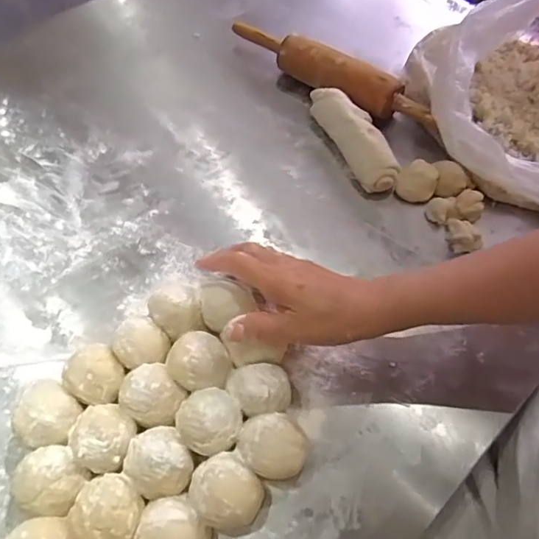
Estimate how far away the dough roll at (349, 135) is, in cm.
62.5
